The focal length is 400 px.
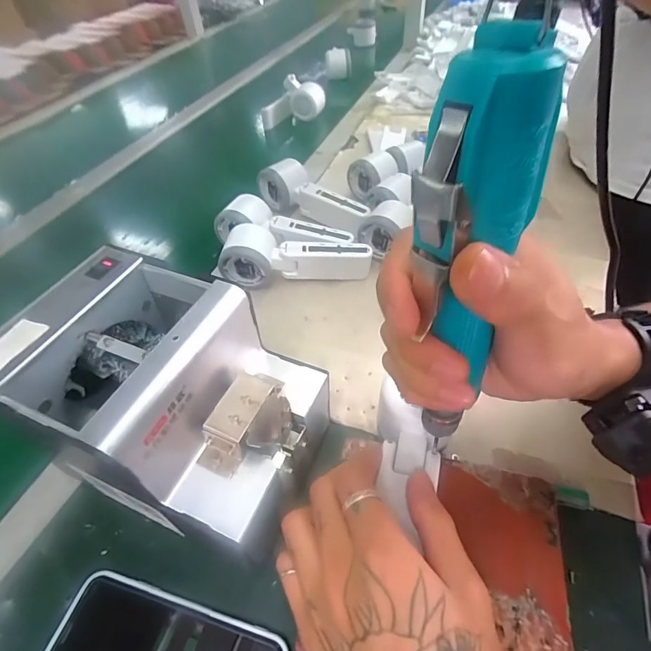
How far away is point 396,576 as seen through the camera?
18.1 cm

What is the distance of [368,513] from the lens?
20.2 centimetres

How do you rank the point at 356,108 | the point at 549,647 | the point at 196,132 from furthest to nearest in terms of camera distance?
the point at 196,132
the point at 356,108
the point at 549,647

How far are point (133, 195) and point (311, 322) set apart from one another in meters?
1.13

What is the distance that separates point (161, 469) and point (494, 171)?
23.2cm

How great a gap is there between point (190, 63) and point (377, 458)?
1402 millimetres

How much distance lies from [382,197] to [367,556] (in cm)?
41.2

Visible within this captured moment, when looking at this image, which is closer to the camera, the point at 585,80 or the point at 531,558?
the point at 531,558

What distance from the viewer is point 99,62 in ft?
3.51

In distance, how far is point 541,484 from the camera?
0.27 m

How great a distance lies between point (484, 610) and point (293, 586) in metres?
0.10

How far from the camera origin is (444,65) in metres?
0.80

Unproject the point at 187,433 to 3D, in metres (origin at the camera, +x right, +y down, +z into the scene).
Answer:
(-0.088, 0.069, 0.256)

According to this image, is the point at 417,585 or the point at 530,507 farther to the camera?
the point at 530,507

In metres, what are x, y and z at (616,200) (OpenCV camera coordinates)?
(0.380, -0.164, 0.522)

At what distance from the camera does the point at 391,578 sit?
0.593 ft

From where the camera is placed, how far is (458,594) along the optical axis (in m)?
0.19

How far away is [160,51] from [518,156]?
1.41 meters

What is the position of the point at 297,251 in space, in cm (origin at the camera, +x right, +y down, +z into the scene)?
(-3.1, -8.1, 44.0)

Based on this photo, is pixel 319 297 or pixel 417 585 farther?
pixel 319 297

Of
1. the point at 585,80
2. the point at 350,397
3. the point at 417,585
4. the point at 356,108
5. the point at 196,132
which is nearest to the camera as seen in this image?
the point at 417,585

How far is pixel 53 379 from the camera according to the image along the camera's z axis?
244 millimetres

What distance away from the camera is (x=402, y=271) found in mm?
169
